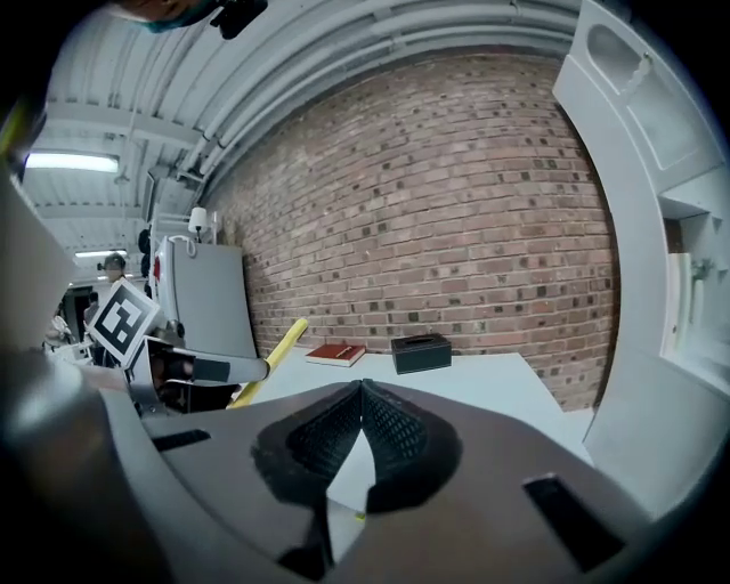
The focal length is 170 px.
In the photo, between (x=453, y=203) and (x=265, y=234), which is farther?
(x=265, y=234)

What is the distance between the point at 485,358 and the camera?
0.551 m

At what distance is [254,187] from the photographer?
3.552 ft

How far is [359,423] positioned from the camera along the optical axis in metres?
0.101

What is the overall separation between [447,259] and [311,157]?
3.126 feet

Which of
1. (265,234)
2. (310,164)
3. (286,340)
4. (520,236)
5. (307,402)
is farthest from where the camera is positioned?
(265,234)

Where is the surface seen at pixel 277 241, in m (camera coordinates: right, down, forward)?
(-0.557, -0.328, 1.000)

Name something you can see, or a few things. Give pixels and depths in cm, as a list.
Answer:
- knife [270,358]: 18.1 cm

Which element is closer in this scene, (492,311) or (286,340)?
(286,340)

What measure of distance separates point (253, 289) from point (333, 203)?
85.9cm

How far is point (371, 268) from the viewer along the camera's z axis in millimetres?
768

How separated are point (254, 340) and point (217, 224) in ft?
3.863

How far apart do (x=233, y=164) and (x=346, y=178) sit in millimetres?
1523

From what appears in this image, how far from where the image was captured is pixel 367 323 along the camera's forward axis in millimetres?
800

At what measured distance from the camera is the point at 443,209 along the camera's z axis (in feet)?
2.032

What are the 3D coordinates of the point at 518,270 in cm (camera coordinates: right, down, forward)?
(57.7, -8.4, 52.4)

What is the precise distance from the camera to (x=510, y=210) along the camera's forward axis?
51.1 cm

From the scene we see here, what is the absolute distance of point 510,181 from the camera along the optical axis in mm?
491
